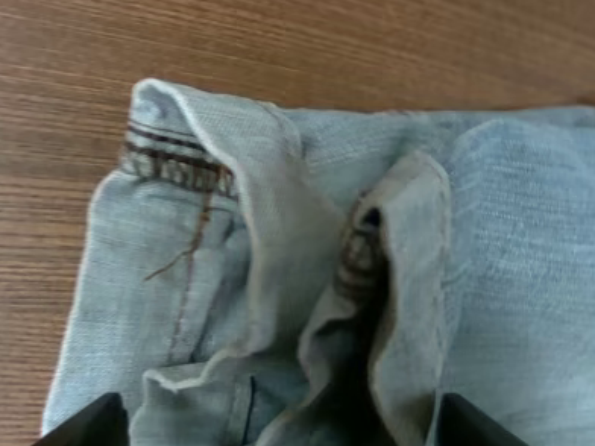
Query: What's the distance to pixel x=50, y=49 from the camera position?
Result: 15.3 centimeters
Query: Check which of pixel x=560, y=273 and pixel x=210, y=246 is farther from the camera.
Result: pixel x=560, y=273
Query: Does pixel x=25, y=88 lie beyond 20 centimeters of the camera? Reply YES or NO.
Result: NO
